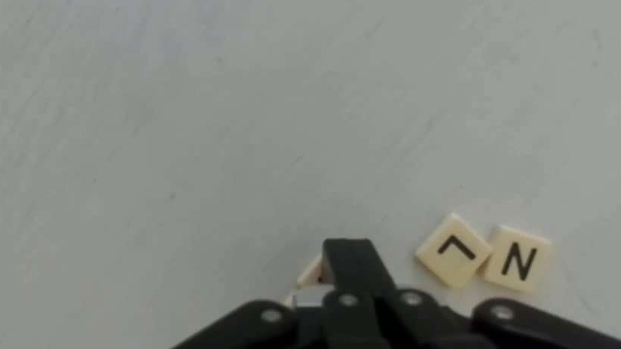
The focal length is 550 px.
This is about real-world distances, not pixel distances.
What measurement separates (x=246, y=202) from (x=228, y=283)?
2.7 centimetres

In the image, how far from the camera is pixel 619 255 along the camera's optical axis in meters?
0.199

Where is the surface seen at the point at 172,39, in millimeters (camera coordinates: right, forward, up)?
(-40, 160, 39)

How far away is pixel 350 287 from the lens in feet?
0.446

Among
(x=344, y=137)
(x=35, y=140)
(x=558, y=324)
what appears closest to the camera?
(x=558, y=324)

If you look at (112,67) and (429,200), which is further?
(429,200)

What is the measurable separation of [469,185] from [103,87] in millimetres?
118

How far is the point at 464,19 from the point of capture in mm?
178

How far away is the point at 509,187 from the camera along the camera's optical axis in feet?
0.616

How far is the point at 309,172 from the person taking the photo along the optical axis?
0.173 m

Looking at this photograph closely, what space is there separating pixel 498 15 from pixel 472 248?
73 mm

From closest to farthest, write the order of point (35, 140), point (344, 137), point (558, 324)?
point (558, 324)
point (35, 140)
point (344, 137)

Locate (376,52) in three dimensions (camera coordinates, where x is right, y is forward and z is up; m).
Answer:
(0.019, 0.174, 0.037)

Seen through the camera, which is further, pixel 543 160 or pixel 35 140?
pixel 543 160

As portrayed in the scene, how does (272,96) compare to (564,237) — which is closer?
(272,96)

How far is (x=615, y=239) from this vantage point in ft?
0.650

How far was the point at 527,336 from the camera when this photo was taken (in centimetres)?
11.6

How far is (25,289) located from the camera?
15.7 cm

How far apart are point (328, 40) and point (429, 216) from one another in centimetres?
6.4

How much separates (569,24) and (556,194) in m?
0.054

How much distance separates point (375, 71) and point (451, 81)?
0.96 inches

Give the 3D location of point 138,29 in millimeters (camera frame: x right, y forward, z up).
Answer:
(-50, 158, 42)

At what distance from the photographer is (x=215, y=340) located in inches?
4.26
